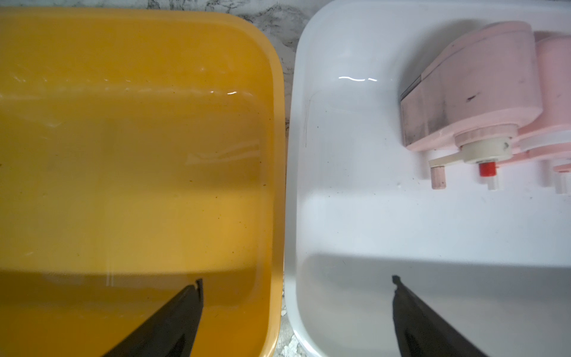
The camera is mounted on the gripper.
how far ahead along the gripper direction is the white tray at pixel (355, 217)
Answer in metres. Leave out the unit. 0.095
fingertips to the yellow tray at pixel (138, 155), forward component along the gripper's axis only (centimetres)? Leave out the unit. 12.6
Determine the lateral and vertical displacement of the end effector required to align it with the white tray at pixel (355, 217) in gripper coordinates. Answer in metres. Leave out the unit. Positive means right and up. [0.061, -0.027]
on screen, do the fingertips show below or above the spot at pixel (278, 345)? above
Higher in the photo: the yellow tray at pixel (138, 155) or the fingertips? the yellow tray at pixel (138, 155)
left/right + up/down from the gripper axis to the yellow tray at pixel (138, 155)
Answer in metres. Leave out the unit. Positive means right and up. [-0.152, 0.021]
